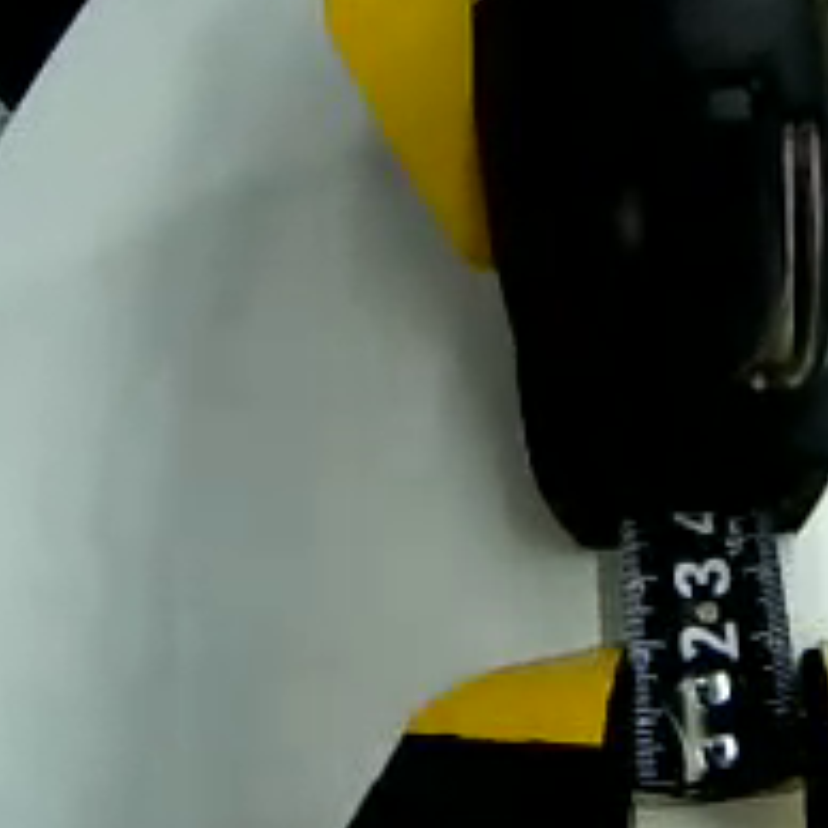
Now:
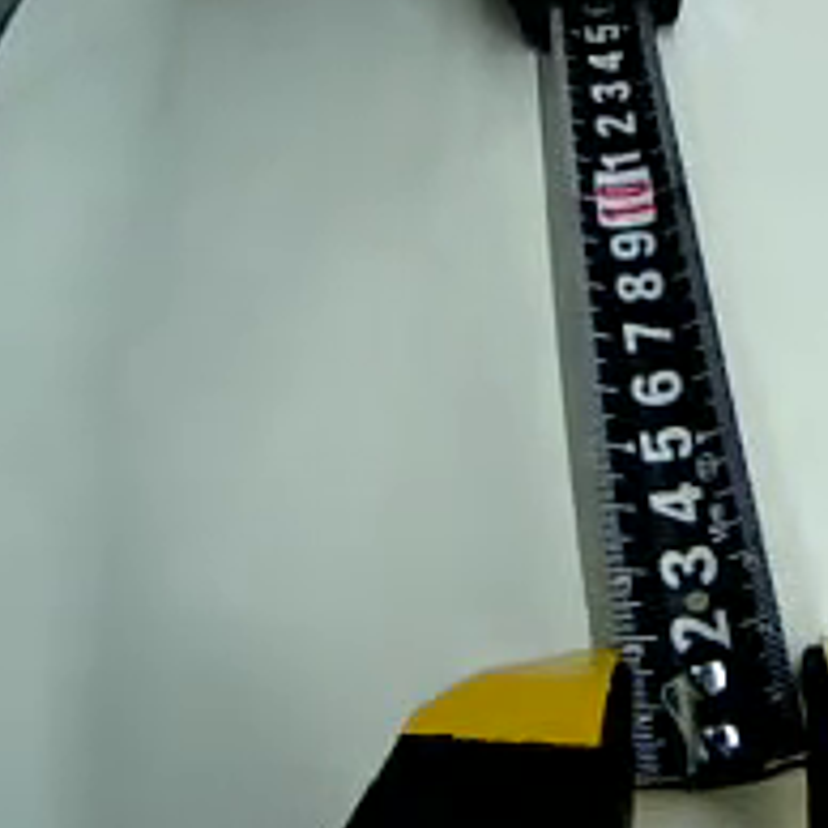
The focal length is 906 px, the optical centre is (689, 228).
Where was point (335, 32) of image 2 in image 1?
[306, 428]
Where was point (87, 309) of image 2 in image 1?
[11, 799]
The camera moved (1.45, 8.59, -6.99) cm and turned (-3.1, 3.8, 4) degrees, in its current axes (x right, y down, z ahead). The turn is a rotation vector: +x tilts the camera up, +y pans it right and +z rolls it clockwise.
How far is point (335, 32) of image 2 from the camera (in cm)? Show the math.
Match in image 1: (306, 428)
Lens distortion: too large to triangulate
Estimated depth ≈ 22.2 cm
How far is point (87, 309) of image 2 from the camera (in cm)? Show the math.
Match in image 1: (11, 799)
Lens distortion: too large to triangulate
Estimated depth ≈ 16.9 cm
